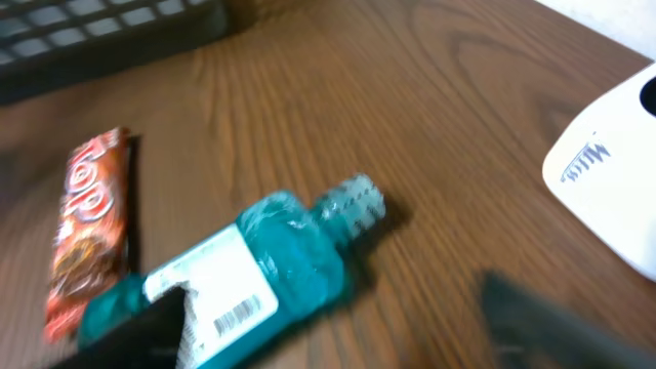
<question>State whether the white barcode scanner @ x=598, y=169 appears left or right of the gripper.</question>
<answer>Right</answer>
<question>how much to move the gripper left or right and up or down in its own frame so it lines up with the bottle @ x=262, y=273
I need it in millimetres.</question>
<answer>Left by 31 mm; down by 39 mm</answer>
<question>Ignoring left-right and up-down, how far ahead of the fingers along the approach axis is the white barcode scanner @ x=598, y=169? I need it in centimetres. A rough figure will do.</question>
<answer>Around 9 cm</answer>
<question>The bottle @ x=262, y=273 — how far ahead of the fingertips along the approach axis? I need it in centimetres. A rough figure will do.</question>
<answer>Around 6 cm</answer>
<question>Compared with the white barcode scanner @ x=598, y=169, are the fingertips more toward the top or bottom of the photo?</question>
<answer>Bottom</answer>
